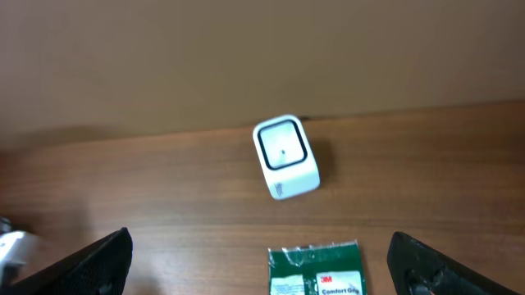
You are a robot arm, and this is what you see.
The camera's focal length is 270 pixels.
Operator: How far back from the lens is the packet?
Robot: 38.8 cm.
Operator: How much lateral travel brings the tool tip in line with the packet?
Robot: Right 7.6 cm.
